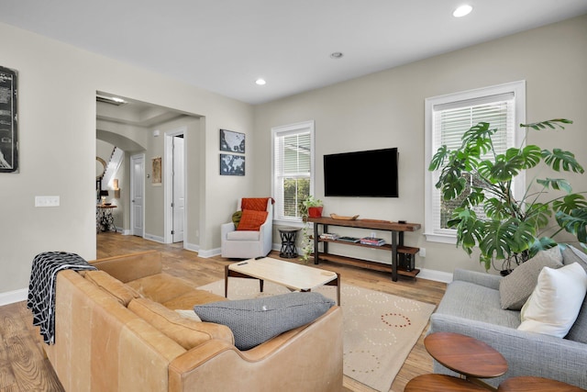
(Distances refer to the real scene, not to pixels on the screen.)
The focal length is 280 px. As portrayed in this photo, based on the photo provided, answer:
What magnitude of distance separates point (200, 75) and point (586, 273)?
4.47 metres

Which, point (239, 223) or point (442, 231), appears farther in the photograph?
point (239, 223)

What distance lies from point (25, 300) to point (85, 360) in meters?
2.74

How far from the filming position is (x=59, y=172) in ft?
10.5

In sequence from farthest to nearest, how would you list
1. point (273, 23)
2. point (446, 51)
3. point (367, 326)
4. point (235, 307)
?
point (446, 51), point (273, 23), point (367, 326), point (235, 307)

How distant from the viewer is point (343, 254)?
4375 millimetres

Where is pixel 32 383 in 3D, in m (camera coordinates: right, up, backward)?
(-1.56, -1.12, -1.69)

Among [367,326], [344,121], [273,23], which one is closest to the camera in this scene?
[367,326]

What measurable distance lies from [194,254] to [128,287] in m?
3.90

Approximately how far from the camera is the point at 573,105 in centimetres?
277

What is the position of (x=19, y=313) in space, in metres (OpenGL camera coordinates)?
(-2.56, -1.10, -2.64)

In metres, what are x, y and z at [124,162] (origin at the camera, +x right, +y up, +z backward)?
(-4.46, 0.89, -7.44)

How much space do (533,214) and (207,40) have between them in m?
3.69

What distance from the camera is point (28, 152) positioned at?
299cm

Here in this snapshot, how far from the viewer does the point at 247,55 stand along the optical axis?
3.52 meters

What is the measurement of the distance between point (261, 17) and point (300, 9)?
1.30 feet

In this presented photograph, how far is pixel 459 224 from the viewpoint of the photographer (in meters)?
2.43

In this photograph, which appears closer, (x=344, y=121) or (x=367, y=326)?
(x=367, y=326)

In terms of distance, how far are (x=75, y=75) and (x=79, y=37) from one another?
0.44 metres

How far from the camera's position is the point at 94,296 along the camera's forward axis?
1095 millimetres

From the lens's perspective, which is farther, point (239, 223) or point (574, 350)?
point (239, 223)

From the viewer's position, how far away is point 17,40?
115 inches

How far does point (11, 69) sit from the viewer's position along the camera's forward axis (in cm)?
288
